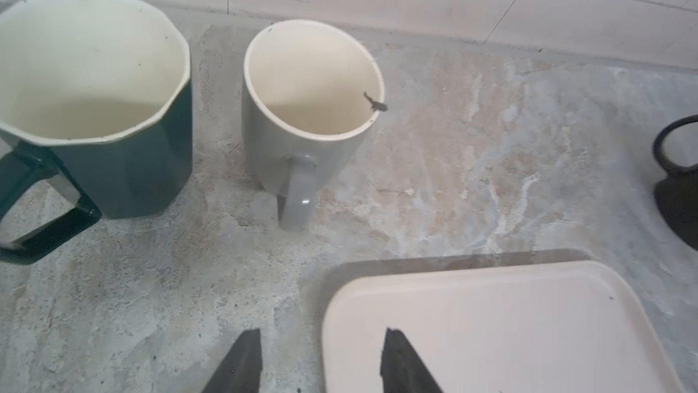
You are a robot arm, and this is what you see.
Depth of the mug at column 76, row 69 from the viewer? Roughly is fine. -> 188mm
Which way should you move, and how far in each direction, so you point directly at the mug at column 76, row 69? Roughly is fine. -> Left: 132mm, up: 40mm
